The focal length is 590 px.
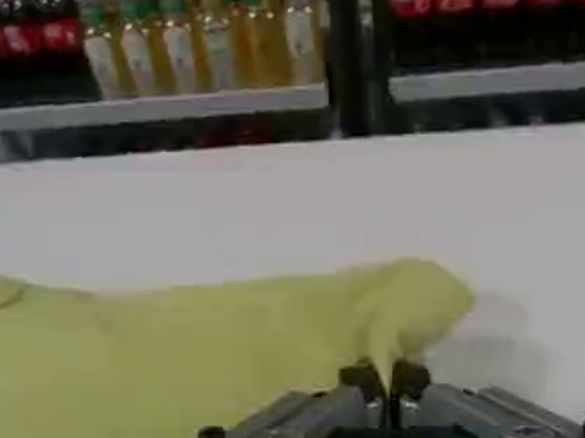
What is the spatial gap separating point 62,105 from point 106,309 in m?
0.88

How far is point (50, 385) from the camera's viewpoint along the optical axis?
27.9cm

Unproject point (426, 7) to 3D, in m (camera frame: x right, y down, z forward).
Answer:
(0.220, -0.342, 0.949)

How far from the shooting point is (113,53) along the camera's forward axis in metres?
1.09

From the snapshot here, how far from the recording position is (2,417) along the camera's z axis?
265 mm

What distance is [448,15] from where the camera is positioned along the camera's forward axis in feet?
3.12

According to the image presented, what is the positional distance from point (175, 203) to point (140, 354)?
178mm

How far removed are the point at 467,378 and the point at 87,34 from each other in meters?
1.03

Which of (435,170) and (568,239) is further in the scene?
(435,170)

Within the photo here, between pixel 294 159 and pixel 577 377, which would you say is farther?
pixel 294 159

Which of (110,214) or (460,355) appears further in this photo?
(110,214)

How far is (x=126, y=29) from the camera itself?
1074 mm

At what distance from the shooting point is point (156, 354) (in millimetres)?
288

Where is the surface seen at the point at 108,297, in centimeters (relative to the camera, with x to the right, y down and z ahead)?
(-10.1, 4.4, 34.0)

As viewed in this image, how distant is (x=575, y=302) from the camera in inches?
10.43

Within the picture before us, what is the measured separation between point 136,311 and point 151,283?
0.03 metres

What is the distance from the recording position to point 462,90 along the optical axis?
957 mm

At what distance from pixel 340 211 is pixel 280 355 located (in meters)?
0.15

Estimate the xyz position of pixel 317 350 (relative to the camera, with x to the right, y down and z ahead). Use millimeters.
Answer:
(12, 61, 268)

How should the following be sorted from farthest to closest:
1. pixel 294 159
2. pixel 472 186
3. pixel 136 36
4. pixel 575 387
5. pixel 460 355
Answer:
pixel 136 36, pixel 294 159, pixel 472 186, pixel 460 355, pixel 575 387

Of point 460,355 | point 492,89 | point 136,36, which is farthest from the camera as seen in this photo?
point 136,36

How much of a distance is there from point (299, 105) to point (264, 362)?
0.80 meters

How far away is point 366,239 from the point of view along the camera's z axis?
0.36m
